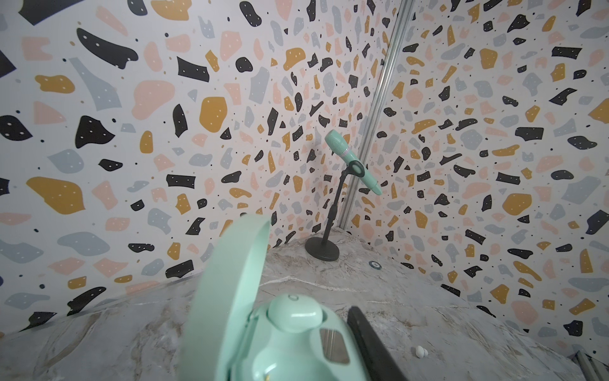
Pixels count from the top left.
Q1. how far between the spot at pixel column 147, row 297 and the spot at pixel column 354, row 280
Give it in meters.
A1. Approximately 0.485 meters.

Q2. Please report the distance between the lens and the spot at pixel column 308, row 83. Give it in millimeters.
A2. Approximately 556 millimeters.

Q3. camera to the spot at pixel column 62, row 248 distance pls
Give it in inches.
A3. Approximately 12.6 inches.

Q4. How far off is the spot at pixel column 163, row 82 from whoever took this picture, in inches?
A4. Approximately 13.2 inches.

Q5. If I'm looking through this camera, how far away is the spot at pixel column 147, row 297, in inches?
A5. Approximately 15.8 inches.

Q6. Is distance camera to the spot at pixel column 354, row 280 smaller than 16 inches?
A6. No.

